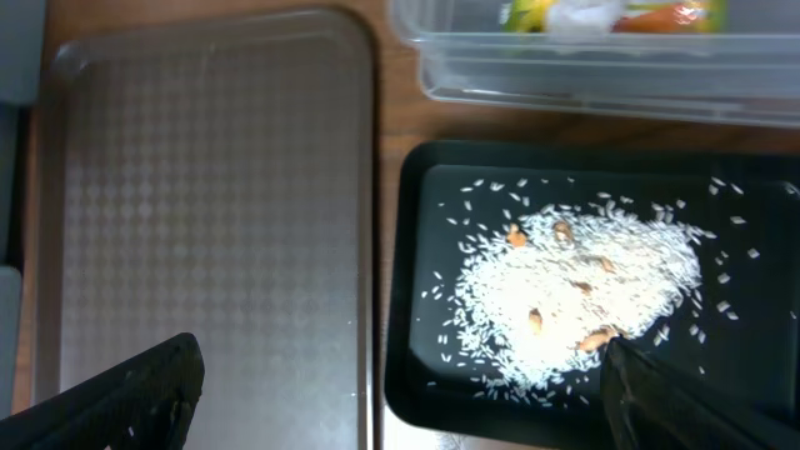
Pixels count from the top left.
To bring the tool in line with the black tray at pixel (745, 356), nudge it right.
The black tray at pixel (745, 356) lies ahead of the gripper tips, along the gripper axis, by 133 mm.
